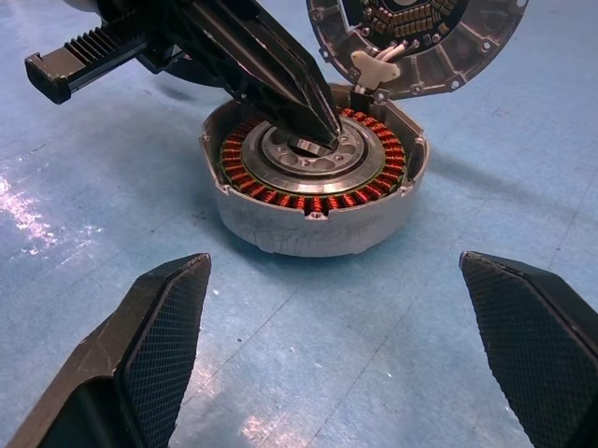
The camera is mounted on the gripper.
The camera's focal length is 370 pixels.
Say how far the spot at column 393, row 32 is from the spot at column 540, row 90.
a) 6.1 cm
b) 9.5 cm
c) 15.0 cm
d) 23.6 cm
c)
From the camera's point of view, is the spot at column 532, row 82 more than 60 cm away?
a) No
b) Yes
a)
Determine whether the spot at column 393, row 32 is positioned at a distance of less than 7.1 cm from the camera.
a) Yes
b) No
b)
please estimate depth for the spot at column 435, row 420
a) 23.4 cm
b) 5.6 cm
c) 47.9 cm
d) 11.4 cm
d)
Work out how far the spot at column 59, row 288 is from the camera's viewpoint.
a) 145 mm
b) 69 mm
a)
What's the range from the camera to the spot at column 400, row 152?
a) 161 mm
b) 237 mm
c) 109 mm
a)
